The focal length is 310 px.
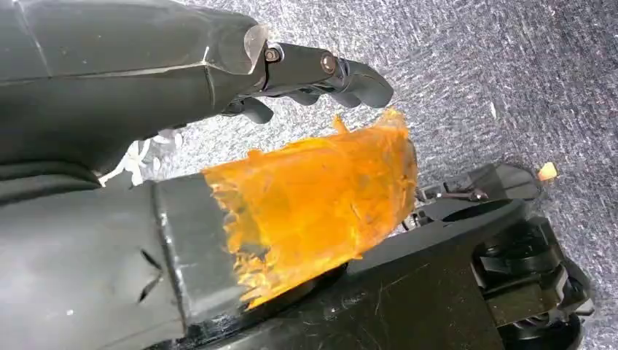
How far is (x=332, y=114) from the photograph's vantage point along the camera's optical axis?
2.096ft

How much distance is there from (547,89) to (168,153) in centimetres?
99.2

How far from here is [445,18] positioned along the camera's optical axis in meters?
0.499

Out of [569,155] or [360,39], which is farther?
[360,39]

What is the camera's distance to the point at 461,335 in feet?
0.450

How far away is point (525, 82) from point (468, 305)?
433 millimetres

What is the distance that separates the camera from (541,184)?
45.2 centimetres

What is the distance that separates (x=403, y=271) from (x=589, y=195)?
0.446 meters

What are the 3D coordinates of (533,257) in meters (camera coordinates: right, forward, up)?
(0.116, 0.163, -0.043)

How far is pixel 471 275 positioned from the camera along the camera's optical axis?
0.146 meters

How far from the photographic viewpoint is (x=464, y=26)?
48.4cm

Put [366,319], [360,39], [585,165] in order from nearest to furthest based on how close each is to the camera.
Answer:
1. [366,319]
2. [585,165]
3. [360,39]

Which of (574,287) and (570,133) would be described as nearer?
(574,287)

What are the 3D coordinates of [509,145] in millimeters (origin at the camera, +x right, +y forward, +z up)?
(295, 469, 47)

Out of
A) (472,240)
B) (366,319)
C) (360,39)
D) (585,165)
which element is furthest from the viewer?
(360,39)

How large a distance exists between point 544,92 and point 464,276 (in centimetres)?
42.2

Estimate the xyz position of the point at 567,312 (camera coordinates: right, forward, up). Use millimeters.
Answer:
(134, 163, -72)

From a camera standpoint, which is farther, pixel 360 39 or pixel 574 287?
pixel 360 39

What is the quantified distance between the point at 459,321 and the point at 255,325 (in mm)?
91

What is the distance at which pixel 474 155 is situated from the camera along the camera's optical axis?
499 mm

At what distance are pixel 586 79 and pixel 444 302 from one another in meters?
0.448

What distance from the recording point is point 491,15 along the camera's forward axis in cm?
46.1

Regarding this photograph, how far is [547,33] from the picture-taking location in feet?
1.400
